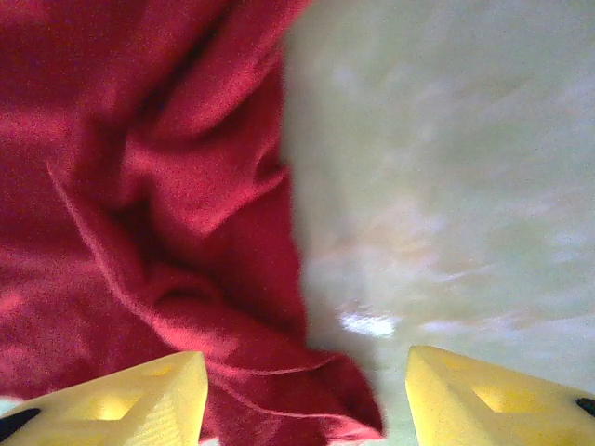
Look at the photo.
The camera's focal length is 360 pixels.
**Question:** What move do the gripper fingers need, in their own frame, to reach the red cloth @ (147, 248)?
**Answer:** 59 millimetres to the left / 6 millimetres up / 51 millimetres forward

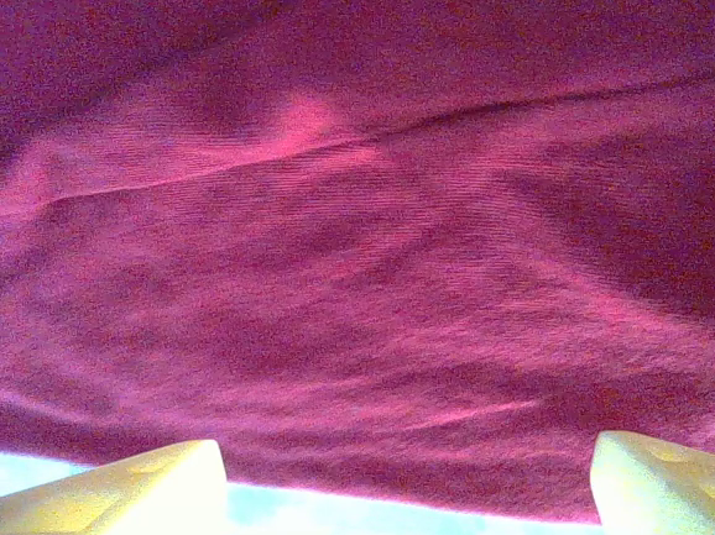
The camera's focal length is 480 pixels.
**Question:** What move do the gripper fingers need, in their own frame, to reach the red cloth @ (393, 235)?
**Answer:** 3 millimetres to the left / 35 millimetres up / 28 millimetres forward

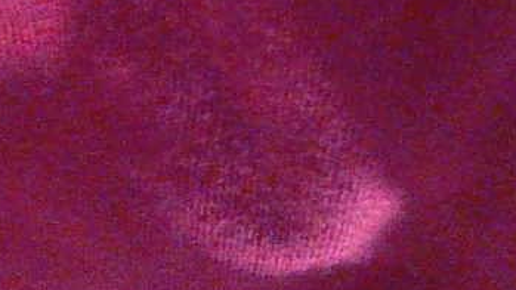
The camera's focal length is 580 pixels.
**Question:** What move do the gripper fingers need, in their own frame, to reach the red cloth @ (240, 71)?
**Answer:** 3 millimetres to the right / 38 millimetres up / 1 millimetre forward

